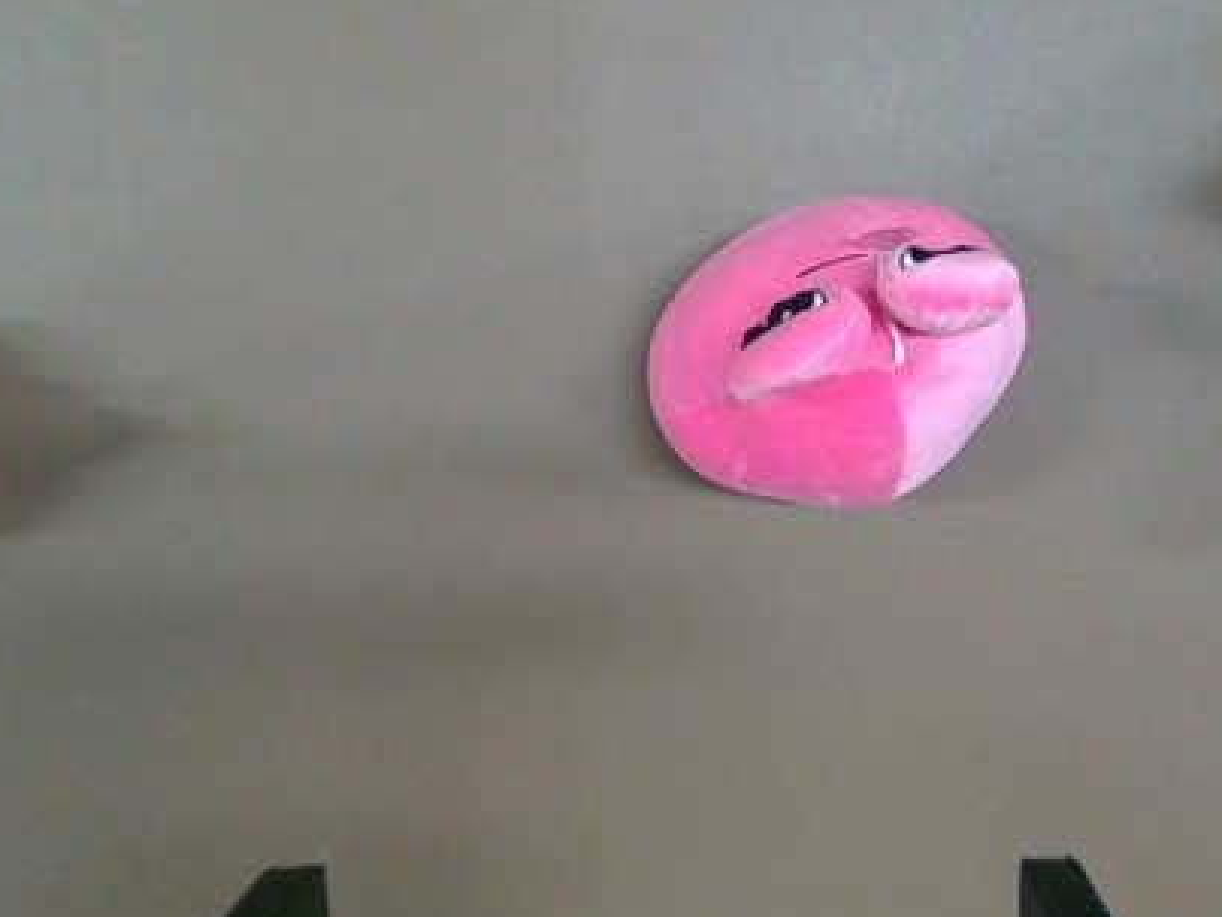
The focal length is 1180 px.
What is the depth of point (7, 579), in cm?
67.0
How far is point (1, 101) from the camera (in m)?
0.623
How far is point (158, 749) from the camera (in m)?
0.689
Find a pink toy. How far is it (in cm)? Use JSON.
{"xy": [839, 349], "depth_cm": 49.2}
